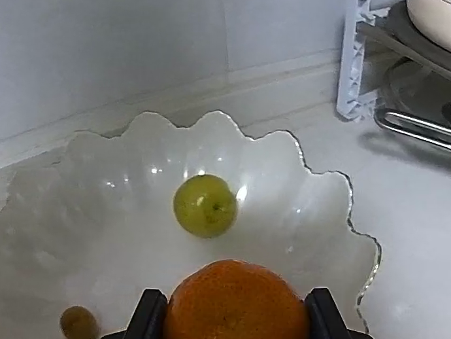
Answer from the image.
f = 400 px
Suppose something hits the small yellow fruit at pixel (78,323) on the side opposite the green fruit at pixel (205,205). Does the small yellow fruit at pixel (78,323) move left or right in the image? Right.
Sweeping the gripper from the image's left edge toward its right edge, which object does it meet first, the small yellow fruit at pixel (78,323) or the green fruit at pixel (205,205)? The small yellow fruit.
Would a line sliding down from the top of the photo reach the small yellow fruit at pixel (78,323) before the green fruit at pixel (205,205)? No.
With y measured upward from the image's bottom edge, is the y of the green fruit at pixel (205,205) greater than the y of the small yellow fruit at pixel (78,323)? Yes.
